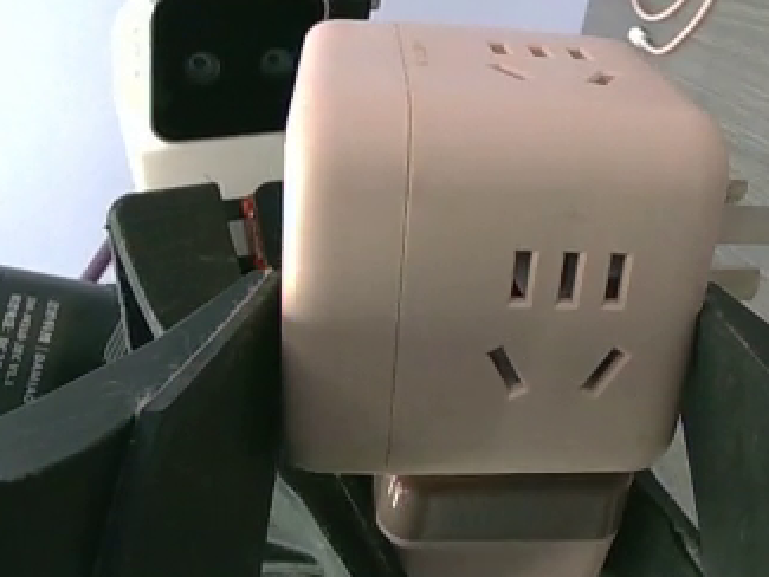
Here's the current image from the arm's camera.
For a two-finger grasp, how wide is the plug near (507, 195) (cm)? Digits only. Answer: 5.6
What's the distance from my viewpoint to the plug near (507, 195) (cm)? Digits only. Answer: 11.8
